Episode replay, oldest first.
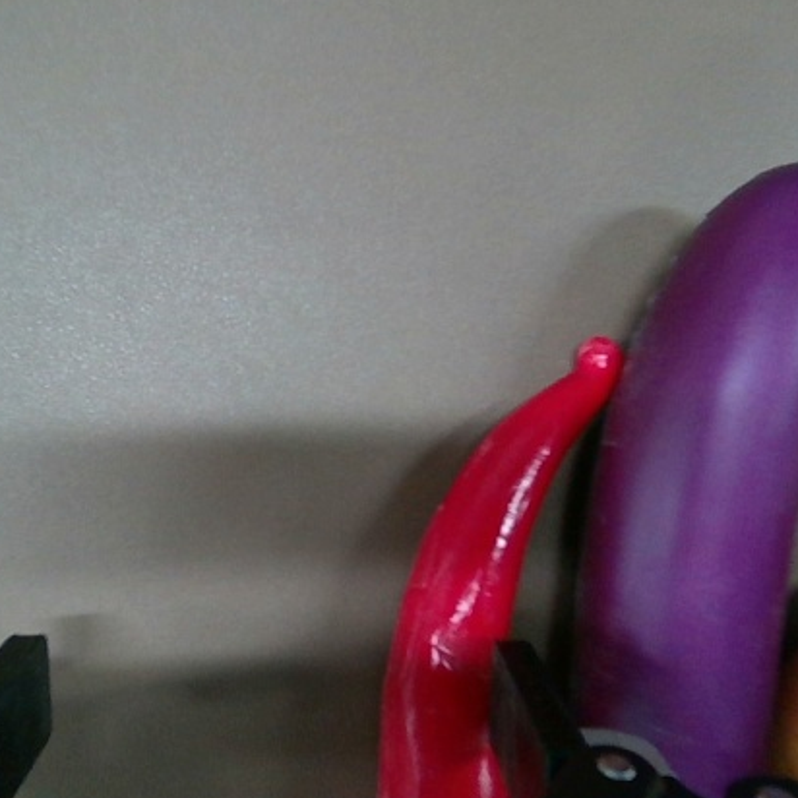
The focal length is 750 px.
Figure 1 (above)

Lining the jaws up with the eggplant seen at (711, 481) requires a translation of 8.5 cm to the right and 4.3 cm up.
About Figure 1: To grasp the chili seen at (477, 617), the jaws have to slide right.
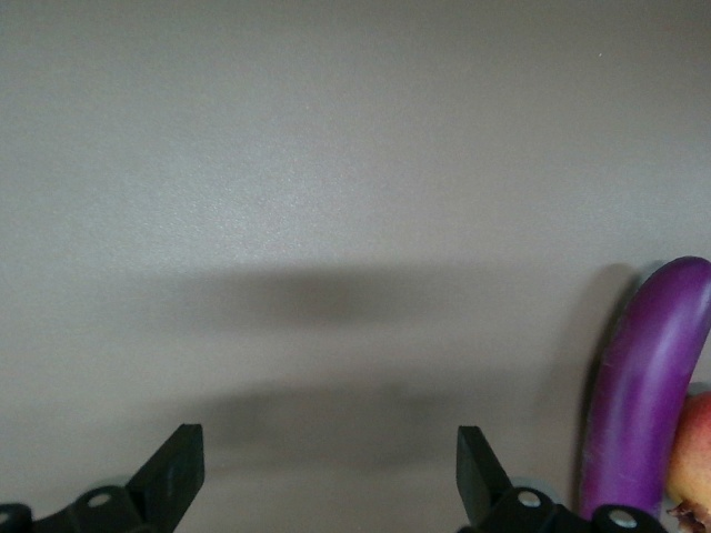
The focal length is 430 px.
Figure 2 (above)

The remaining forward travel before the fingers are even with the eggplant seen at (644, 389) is 5.1 cm.
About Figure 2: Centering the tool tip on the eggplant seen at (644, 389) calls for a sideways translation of 15.5 cm to the right.
